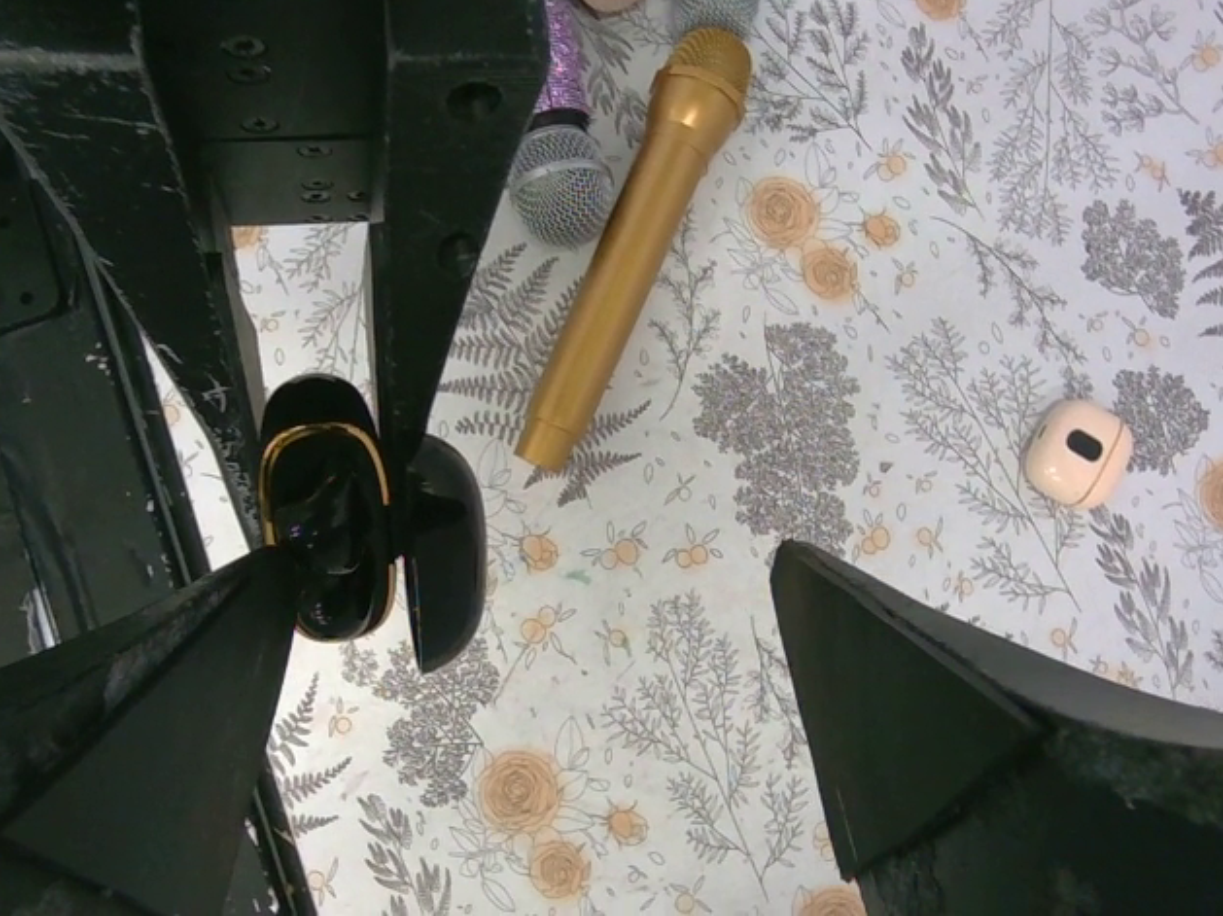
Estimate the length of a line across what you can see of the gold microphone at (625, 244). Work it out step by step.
Real size ≈ 23.0 cm
Opposite edges: (521, 455), (730, 33)
Size in the image = sqrt((730 - 521)^2 + (455 - 33)^2) = 471 px
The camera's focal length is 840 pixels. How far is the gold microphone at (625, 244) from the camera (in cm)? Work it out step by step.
Distance from the camera = focal length * real size / size in the image = 840 * 23.0 / 471 = 41.0 cm
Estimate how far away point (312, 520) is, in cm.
14.6
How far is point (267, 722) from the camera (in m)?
0.135
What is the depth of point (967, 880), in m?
0.082
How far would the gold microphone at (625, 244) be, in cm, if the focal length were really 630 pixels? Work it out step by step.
Distance from the camera = focal length * real size / size in the image = 630 * 23.0 / 471 = 30.8 cm
